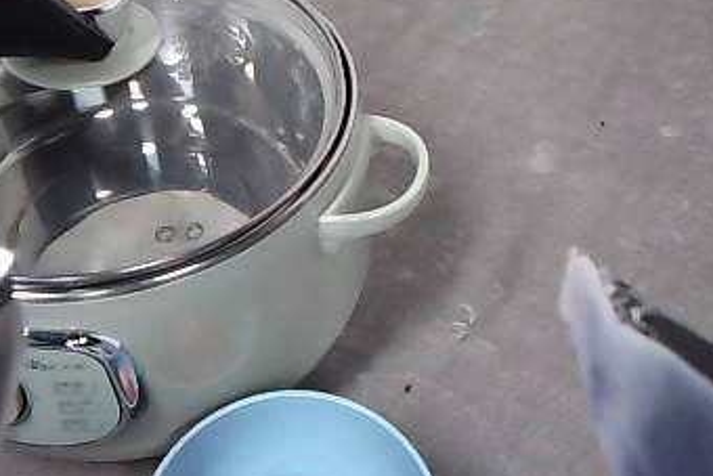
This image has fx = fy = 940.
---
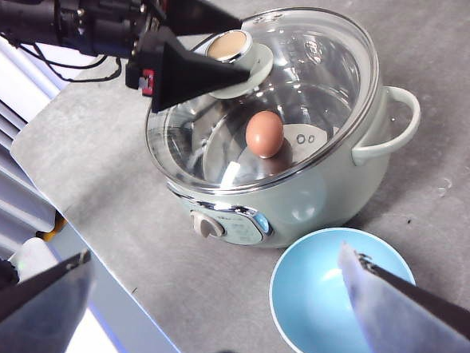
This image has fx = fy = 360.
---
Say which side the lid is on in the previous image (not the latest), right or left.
Left.
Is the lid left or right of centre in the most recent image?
Right.
